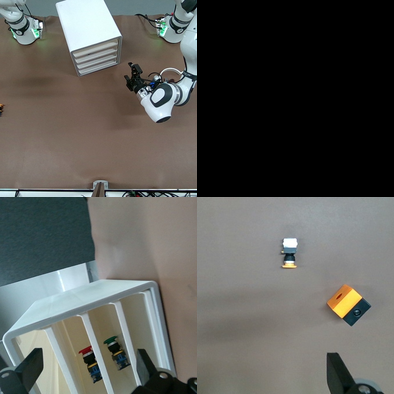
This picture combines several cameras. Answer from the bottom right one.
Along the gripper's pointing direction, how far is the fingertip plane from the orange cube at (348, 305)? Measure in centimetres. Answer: 37.3 centimetres
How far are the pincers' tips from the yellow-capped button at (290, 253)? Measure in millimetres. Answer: 439 millimetres
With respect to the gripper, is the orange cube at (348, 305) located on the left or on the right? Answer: Right
